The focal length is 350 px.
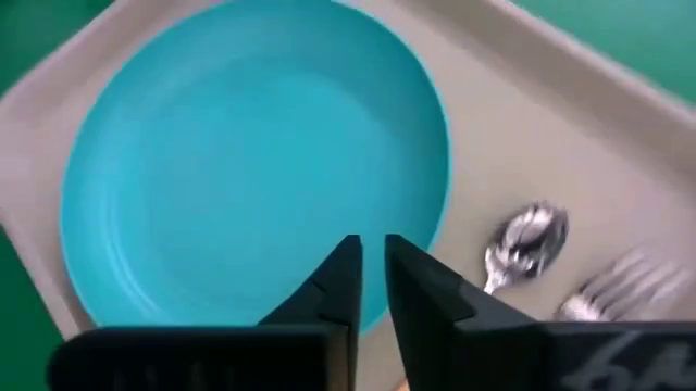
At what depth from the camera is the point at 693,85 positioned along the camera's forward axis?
0.22 metres

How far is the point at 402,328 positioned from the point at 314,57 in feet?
0.71

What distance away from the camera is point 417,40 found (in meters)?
0.26

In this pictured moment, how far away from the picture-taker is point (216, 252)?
0.777 ft

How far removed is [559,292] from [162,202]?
0.857ft

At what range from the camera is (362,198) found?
9.11 inches

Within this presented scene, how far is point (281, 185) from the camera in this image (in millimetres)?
241

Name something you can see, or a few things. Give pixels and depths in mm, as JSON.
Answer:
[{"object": "spoon", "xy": [526, 241], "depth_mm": 207}]

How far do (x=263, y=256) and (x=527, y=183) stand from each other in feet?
0.57

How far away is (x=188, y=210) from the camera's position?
246mm

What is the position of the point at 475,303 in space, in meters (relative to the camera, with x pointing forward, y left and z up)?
(0.066, -0.024, -0.020)

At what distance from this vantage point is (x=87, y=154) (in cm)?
23.4

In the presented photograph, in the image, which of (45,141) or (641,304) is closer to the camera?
(641,304)

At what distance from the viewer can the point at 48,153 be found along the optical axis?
278 mm

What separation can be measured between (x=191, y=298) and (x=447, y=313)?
0.694 feet

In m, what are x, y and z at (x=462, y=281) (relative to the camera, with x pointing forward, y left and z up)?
(0.075, -0.025, -0.018)

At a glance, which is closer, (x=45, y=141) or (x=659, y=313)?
(x=659, y=313)
